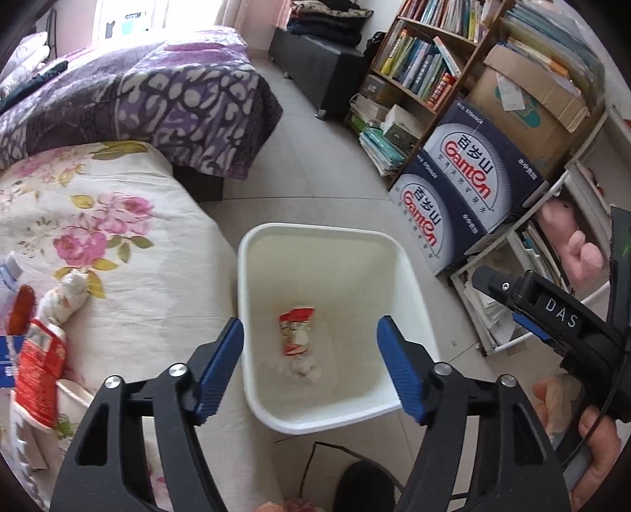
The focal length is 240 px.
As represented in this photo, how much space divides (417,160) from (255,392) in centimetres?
79.6

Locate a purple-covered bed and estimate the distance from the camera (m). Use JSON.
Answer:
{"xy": [158, 90], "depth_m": 0.290}

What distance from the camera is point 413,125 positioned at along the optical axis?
2.473 ft

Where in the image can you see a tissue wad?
(65, 299)

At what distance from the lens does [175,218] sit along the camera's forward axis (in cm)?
24.4

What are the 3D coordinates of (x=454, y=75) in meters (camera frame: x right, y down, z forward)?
(0.449, -0.581, 0.490)

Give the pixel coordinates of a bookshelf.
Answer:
[422,59]

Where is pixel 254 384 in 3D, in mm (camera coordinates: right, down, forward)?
(-47, 104, 181)

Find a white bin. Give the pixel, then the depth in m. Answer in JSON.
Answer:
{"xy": [410, 283], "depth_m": 0.301}

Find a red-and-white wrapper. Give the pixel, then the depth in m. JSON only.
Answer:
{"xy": [296, 329], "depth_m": 0.435}

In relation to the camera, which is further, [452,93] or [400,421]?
[452,93]

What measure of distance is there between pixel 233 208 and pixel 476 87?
81.4 cm

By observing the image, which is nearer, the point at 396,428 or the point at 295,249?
the point at 295,249

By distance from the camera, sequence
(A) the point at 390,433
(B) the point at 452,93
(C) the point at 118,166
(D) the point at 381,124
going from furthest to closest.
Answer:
(D) the point at 381,124 → (B) the point at 452,93 → (A) the point at 390,433 → (C) the point at 118,166

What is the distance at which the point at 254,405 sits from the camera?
0.558ft

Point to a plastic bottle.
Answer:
(10, 271)

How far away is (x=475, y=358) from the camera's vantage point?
1.938 feet

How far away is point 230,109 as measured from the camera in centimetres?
36.0

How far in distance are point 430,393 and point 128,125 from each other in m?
0.53

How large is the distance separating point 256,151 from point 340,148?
0.57m

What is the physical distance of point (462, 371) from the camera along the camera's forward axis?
55.2cm

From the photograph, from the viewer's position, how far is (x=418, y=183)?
720 millimetres

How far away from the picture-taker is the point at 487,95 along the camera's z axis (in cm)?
42.4
